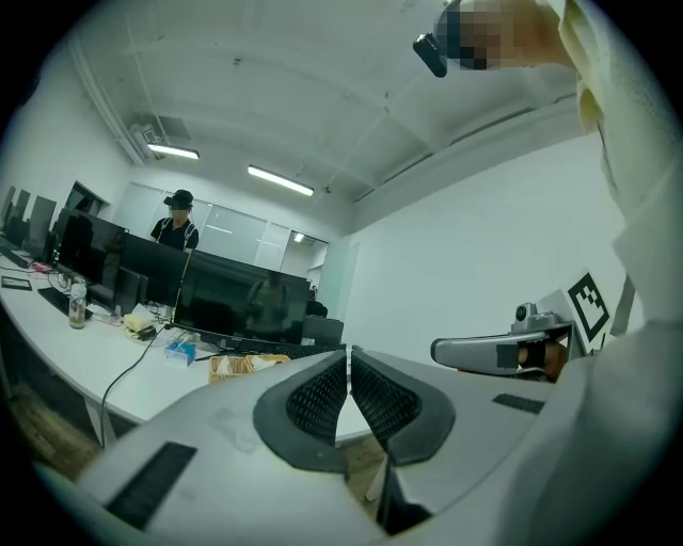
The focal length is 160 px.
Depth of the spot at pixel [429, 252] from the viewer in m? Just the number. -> 1.55
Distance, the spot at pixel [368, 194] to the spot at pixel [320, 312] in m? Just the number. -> 2.69
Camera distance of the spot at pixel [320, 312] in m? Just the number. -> 2.09
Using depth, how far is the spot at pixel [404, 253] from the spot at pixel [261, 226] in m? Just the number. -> 2.62
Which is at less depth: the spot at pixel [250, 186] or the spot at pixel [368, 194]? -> spot at pixel [250, 186]
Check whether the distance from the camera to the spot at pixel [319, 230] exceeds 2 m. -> Yep.
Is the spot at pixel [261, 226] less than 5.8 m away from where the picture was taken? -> Yep.
